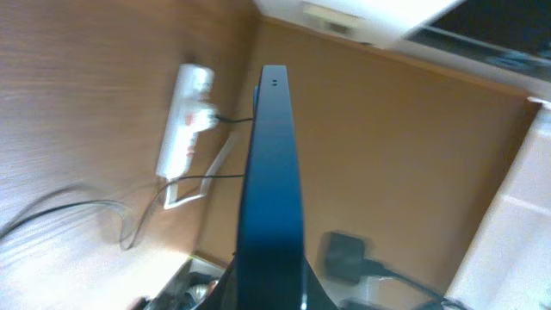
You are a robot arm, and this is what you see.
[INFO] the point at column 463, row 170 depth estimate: 798 mm
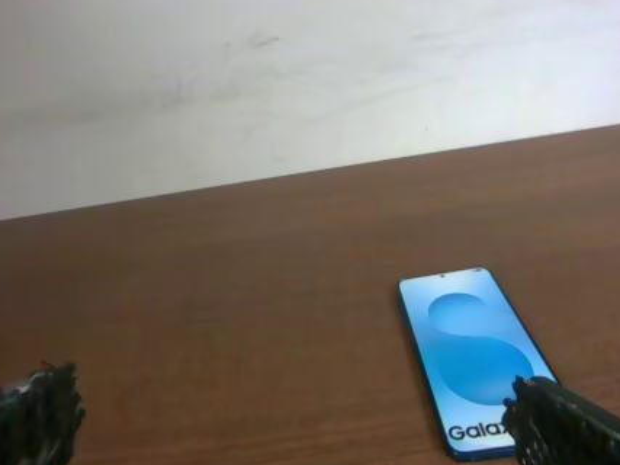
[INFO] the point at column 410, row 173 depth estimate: 573 mm
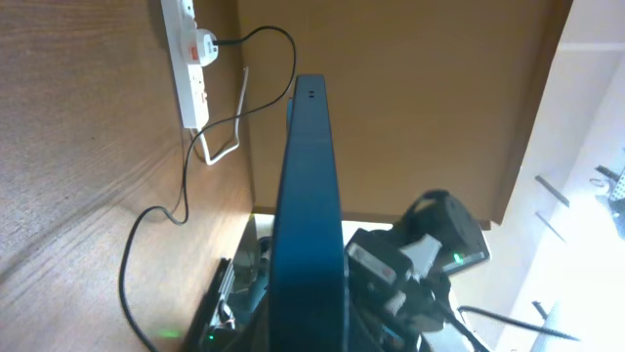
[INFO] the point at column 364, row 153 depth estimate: 951 mm
